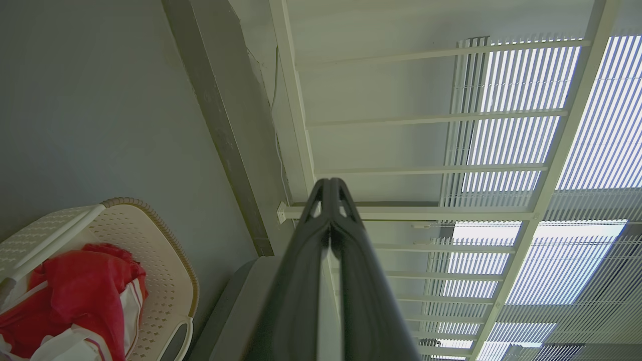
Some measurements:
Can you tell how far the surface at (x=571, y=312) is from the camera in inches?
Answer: about 50in
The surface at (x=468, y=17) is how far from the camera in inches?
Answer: about 30in
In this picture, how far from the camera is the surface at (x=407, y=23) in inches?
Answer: about 31in
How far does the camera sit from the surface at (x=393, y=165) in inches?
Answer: about 44in
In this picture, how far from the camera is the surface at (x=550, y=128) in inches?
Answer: about 31in
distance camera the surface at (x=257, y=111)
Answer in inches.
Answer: about 36in
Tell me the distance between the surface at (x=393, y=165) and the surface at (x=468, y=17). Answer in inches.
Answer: about 24in
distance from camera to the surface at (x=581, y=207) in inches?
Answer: about 39in
